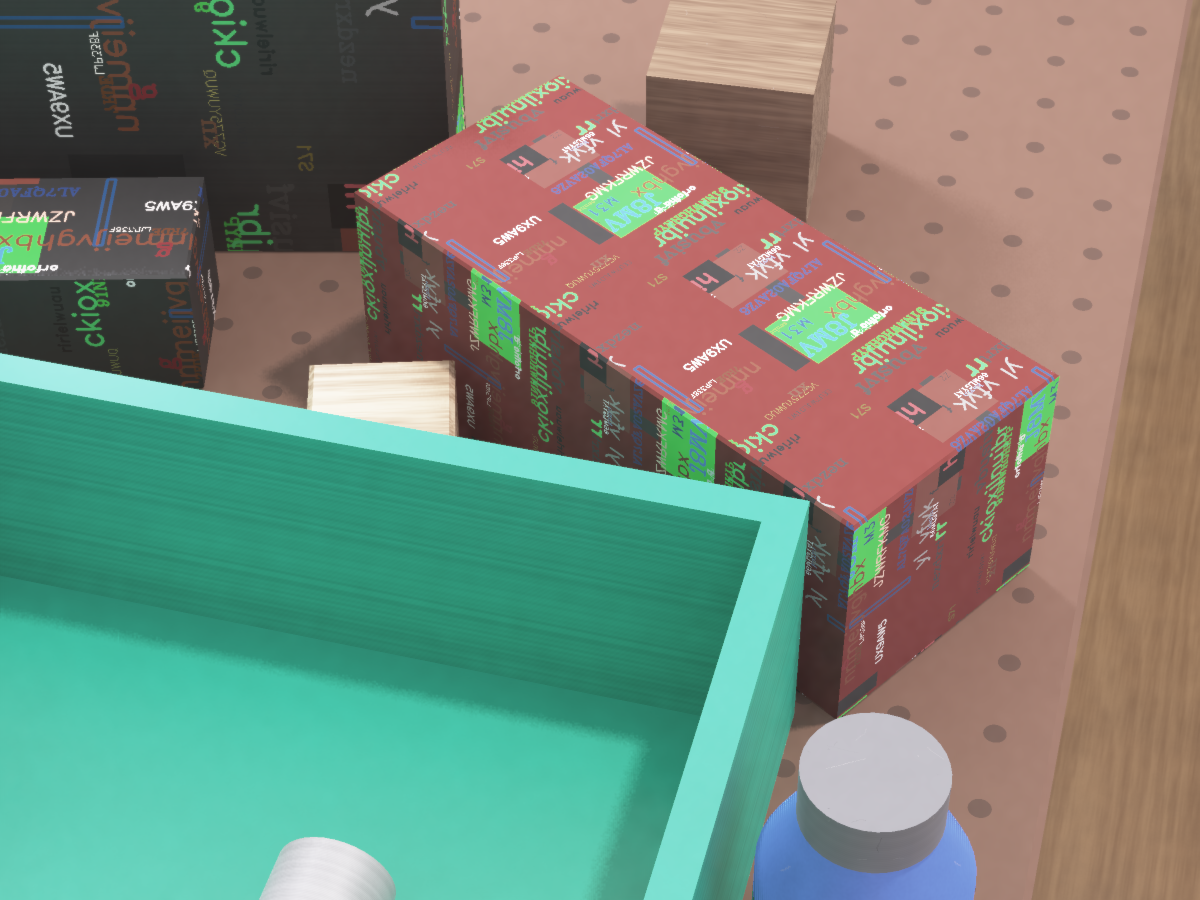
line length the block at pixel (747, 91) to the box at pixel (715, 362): 14.4 centimeters.
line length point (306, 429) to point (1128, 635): 94.7 centimeters.
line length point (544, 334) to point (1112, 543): 93.5 centimeters.
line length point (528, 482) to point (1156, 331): 113.4 centimeters.
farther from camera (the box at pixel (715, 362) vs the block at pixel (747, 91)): The block.
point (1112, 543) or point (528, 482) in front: Point (528, 482).
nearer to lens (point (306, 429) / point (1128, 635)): Point (306, 429).
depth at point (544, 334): 64.5 centimeters.
